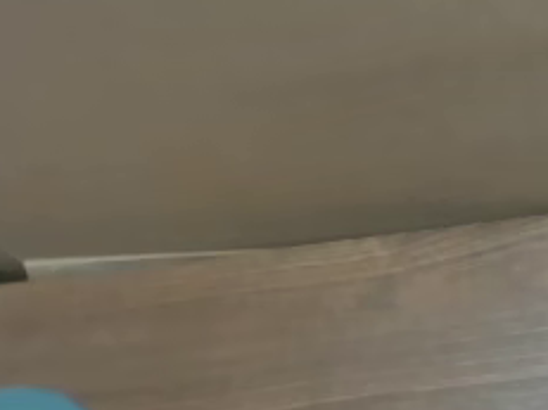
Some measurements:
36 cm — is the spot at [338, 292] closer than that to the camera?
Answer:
No
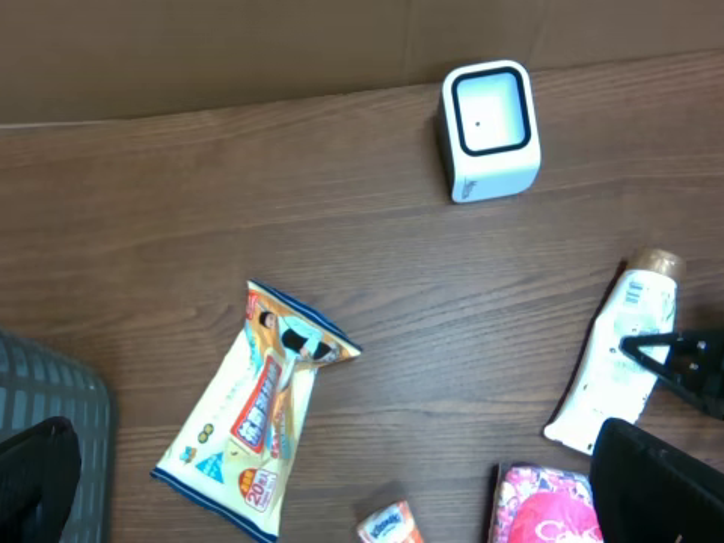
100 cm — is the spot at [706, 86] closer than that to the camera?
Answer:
Yes
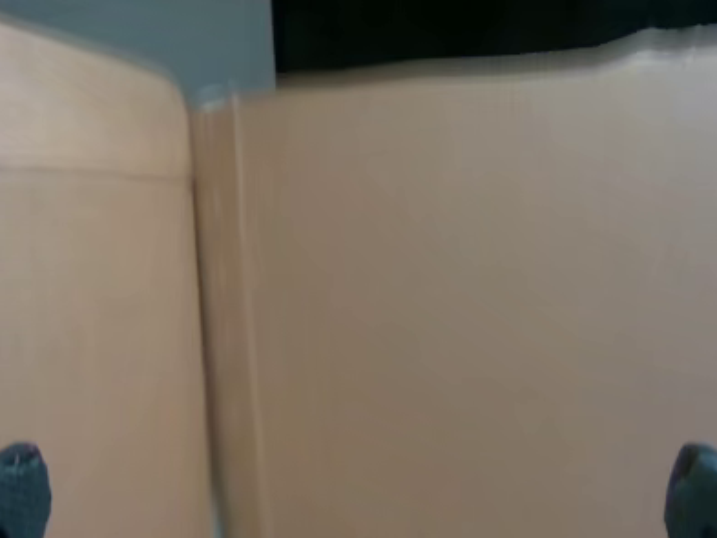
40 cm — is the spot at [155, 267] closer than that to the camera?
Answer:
No
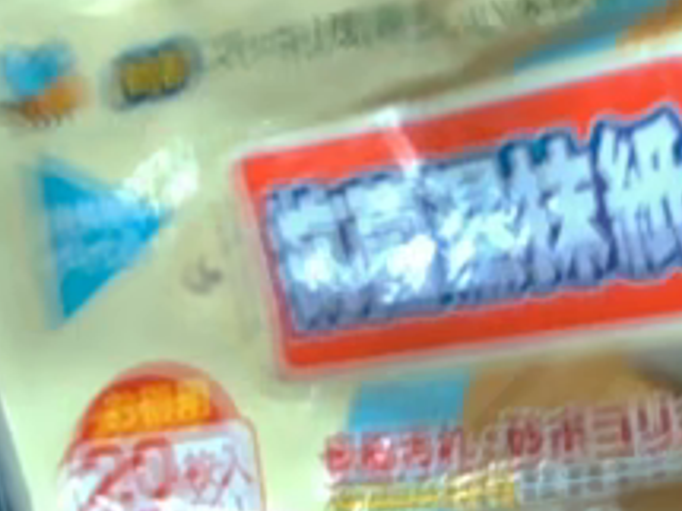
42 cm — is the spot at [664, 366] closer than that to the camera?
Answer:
Yes
